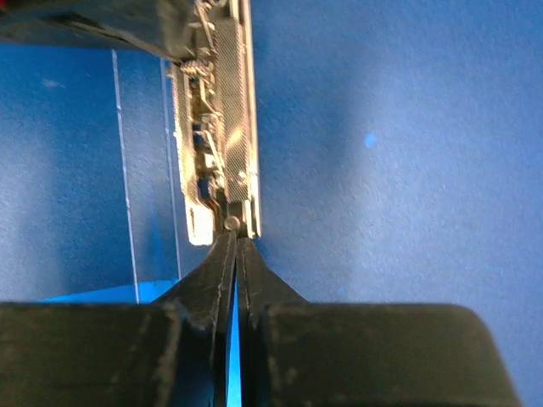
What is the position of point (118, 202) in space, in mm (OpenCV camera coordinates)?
(-64, -1, 149)

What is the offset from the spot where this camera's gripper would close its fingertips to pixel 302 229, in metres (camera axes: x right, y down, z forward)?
(0.028, -0.007, 0.004)

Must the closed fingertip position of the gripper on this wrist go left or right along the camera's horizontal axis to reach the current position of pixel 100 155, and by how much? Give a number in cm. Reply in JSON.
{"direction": "left", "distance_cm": 5.6}

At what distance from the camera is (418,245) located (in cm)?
15.5

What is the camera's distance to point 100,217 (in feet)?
0.491

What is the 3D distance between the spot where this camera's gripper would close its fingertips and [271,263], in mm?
17

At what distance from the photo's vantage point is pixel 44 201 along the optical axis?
148 mm

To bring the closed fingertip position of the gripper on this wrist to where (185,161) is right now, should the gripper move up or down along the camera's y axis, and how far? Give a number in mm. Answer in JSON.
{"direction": "up", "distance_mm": 33}

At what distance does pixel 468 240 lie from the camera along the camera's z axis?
15.5cm

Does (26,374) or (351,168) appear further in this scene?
(351,168)

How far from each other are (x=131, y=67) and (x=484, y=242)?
0.160m

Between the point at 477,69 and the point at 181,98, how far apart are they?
0.114m

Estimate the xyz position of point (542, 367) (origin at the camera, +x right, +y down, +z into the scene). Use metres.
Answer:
(0.114, 0.069, 0.162)

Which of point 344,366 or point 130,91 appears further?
point 130,91

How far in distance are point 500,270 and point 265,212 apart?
9.9 cm

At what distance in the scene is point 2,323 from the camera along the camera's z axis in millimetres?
31

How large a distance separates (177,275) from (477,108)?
0.452ft

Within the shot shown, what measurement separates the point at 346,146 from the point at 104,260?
0.367 feet

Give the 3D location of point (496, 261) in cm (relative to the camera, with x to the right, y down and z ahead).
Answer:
(9.2, 2.4, 15.6)

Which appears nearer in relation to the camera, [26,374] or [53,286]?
[26,374]

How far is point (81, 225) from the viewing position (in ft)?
0.492

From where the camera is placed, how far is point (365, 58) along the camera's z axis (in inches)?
5.74

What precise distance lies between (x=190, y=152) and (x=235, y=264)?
0.045 m

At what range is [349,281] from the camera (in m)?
0.156

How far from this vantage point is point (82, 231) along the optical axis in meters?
0.150
